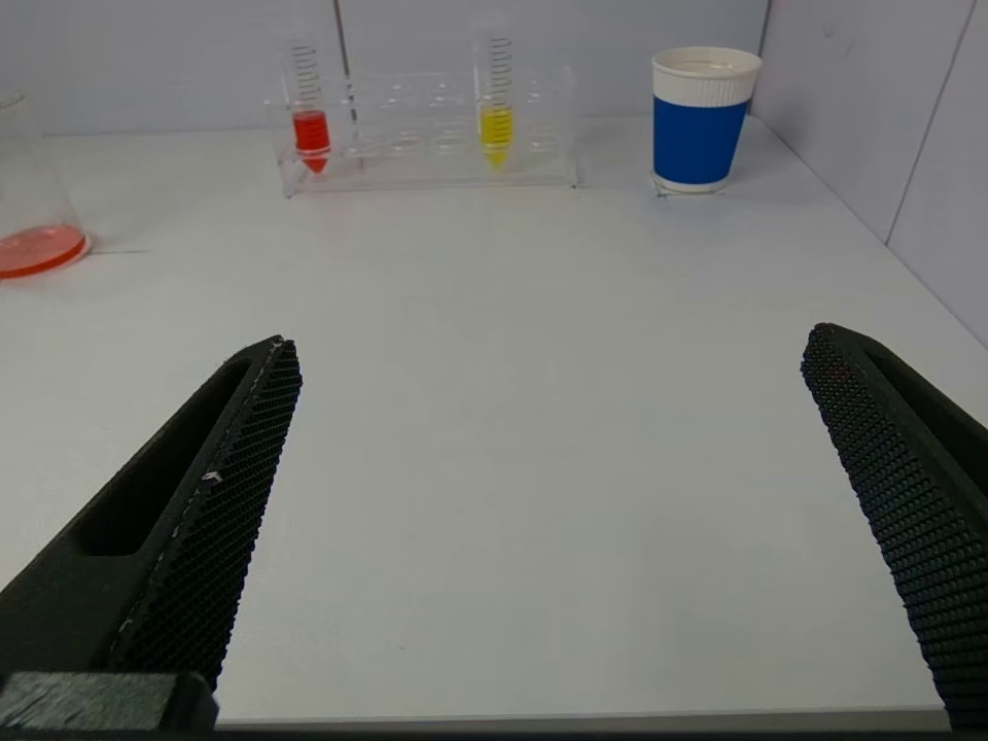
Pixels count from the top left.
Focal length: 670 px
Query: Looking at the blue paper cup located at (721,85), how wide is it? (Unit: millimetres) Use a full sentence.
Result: Edge to edge, the blue paper cup located at (721,85) spans 63 millimetres.
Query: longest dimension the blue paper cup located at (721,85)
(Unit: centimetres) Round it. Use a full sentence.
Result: Measured end to end, the blue paper cup located at (721,85) is approximately 11 centimetres.
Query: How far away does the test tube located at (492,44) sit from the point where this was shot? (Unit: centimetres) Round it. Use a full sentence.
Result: In camera coordinates, the test tube located at (492,44) has a depth of 56 centimetres.
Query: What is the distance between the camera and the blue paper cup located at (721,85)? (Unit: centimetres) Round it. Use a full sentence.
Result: The depth of the blue paper cup located at (721,85) is 46 centimetres.
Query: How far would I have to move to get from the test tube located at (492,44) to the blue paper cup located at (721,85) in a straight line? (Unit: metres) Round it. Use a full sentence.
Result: As the crow flies, the test tube located at (492,44) to the blue paper cup located at (721,85) is 0.21 metres.
